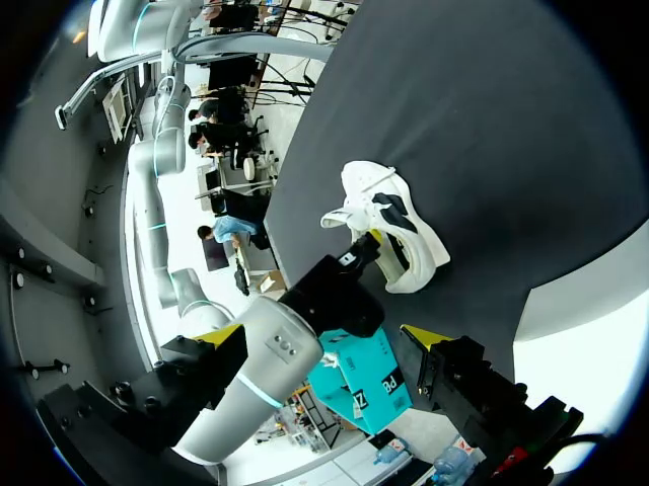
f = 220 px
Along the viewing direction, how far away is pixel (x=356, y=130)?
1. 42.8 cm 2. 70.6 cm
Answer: 1.
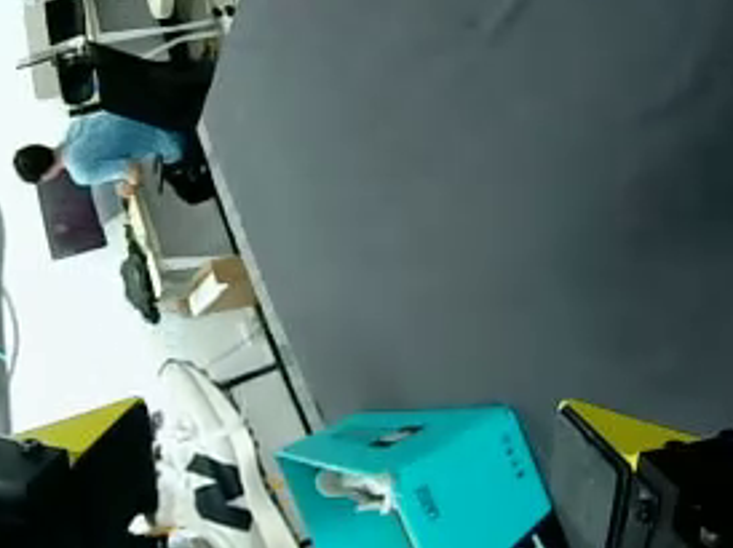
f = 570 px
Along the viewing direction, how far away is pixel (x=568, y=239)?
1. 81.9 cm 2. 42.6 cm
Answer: 2.
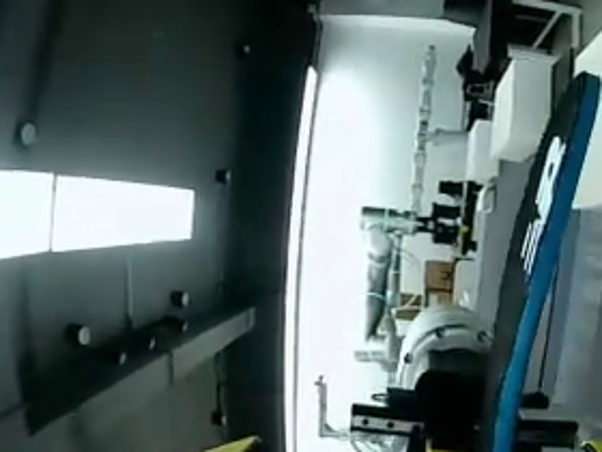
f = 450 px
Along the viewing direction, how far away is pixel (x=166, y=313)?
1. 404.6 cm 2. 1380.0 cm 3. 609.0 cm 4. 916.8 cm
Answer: 1.
